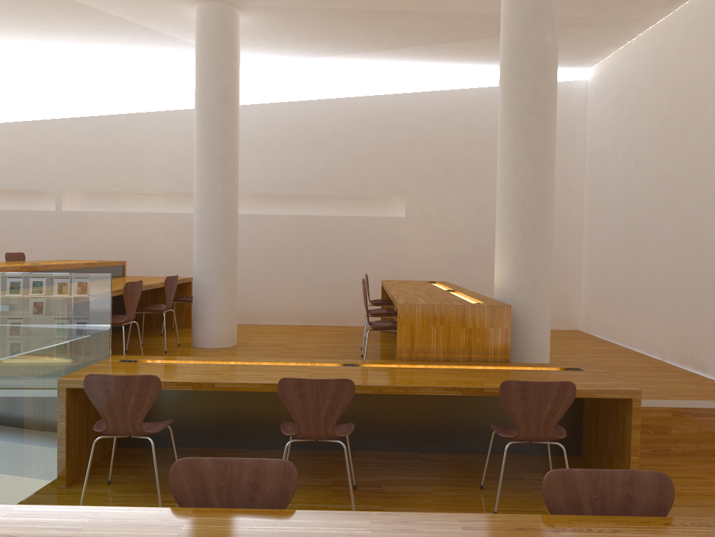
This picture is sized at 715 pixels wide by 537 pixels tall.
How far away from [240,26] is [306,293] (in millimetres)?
3229

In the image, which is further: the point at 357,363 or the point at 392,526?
the point at 357,363

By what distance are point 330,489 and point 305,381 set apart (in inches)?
30.8

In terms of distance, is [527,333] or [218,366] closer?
[218,366]

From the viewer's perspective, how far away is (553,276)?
7783mm

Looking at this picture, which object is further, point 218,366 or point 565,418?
point 565,418

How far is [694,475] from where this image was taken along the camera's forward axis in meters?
3.77

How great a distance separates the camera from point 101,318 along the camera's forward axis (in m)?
4.13

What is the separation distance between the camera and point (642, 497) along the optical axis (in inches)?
72.3

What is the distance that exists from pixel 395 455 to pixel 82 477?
6.22ft

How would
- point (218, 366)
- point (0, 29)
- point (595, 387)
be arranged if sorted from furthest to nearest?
point (0, 29) > point (218, 366) > point (595, 387)

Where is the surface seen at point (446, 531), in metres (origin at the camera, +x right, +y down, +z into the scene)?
(0.23, 0.69, 1.62)

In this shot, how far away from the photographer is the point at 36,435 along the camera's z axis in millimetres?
3321

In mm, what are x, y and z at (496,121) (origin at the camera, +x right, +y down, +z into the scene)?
(1729, -1833, 7724)

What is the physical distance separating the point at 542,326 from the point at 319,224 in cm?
381

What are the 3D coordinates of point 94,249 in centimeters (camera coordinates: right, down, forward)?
(-331, -24, 779)

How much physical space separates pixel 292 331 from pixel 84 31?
404cm

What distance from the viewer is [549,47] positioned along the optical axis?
4527mm

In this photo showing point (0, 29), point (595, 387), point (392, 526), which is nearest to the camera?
point (392, 526)

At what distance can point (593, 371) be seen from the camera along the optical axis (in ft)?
12.7

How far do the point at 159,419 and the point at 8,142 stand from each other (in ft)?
17.8

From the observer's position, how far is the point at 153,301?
7287 mm

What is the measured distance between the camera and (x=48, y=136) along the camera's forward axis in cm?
775
